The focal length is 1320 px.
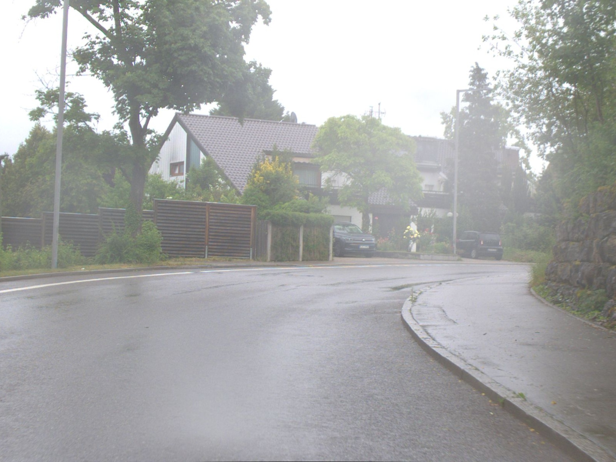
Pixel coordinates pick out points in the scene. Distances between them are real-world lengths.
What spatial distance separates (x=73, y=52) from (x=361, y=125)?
30831 millimetres

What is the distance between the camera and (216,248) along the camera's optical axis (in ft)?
159

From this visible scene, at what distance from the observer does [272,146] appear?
71674 mm

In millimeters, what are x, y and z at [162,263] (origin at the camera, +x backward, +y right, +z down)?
(-39191, -4333, 956)

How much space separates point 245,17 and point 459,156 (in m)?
38.6

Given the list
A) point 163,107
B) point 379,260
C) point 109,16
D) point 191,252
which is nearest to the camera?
point 109,16

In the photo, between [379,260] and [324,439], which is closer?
[324,439]

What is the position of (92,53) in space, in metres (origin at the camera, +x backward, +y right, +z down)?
(-41.31, -6.77, -5.52)

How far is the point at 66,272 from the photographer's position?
33.1 m

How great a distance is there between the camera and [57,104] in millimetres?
40983

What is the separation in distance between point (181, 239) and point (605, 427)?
3921cm

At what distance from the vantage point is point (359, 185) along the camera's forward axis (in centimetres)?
6900

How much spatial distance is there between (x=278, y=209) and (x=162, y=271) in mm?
16306

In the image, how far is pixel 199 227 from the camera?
47948mm

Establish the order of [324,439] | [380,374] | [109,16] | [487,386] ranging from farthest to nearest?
[109,16] → [380,374] → [487,386] → [324,439]

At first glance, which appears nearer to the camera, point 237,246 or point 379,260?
point 237,246

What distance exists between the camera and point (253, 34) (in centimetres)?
4398

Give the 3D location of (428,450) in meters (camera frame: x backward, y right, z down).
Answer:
(-8.68, 0.79, 1.43)

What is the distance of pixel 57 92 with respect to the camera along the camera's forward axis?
4078cm

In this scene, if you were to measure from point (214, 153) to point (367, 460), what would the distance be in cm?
6250

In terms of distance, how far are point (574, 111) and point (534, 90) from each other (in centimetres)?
115

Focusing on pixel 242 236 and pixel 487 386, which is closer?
pixel 487 386

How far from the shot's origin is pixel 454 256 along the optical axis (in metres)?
62.8
